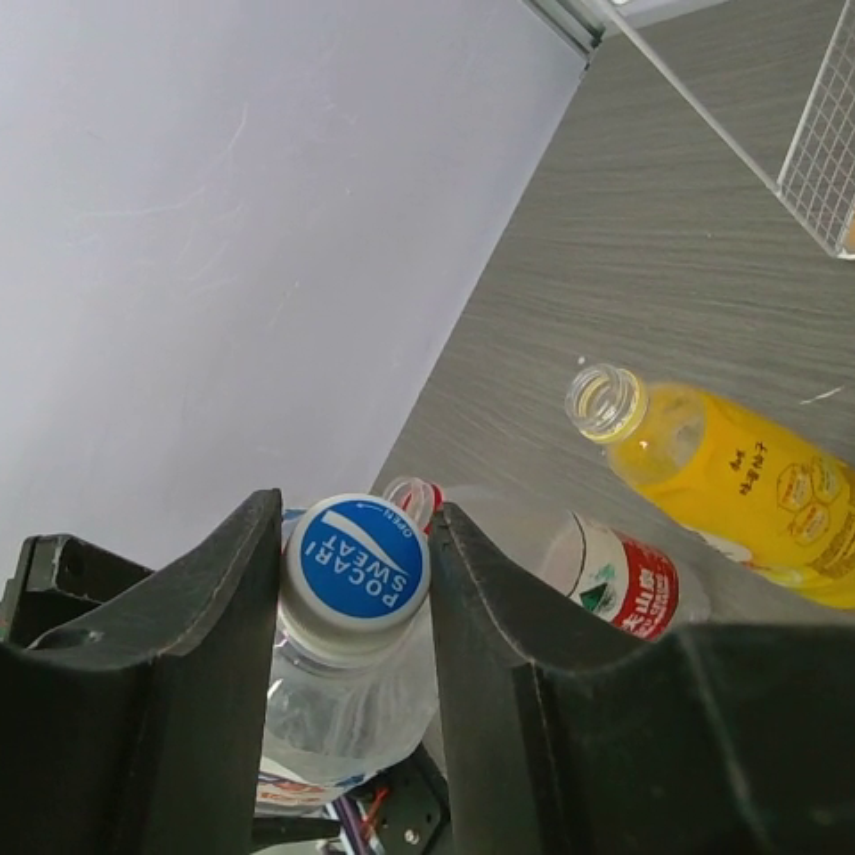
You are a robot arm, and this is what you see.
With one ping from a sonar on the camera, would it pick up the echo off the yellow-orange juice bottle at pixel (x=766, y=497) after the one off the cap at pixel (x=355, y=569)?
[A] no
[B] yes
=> B
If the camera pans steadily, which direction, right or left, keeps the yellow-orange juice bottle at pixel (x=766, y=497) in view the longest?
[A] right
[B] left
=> A
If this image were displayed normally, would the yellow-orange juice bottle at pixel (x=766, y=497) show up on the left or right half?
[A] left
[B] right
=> B
